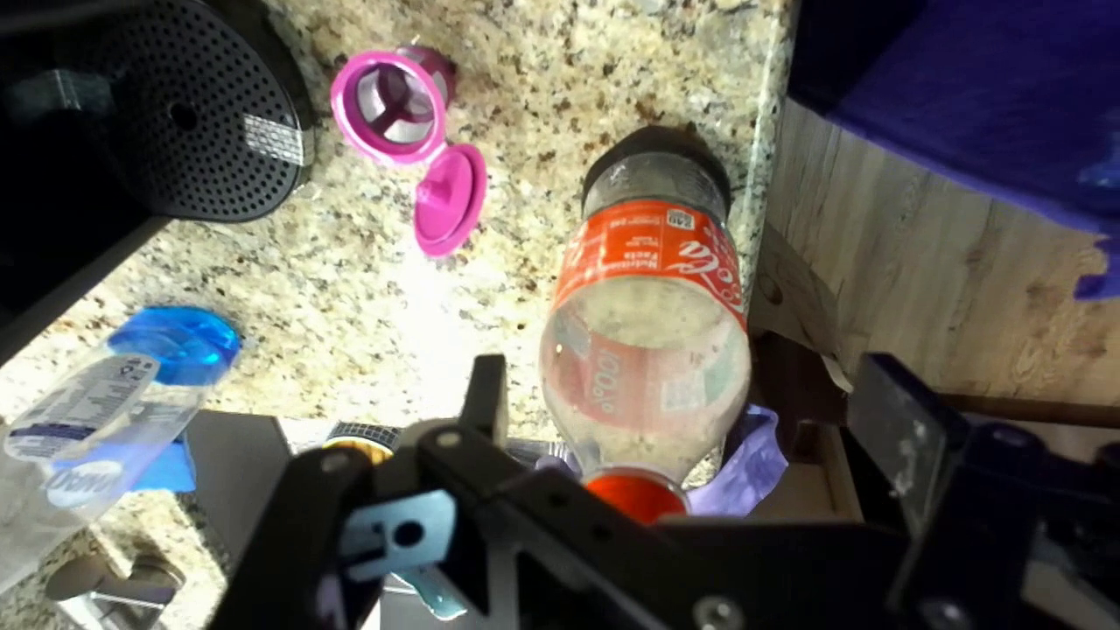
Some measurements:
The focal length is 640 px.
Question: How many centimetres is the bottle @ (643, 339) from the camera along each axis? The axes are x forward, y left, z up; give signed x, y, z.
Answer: (20.0, -2.5, -0.7)

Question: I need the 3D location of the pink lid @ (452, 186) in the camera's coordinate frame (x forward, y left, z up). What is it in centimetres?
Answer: (28.1, 4.9, 5.7)

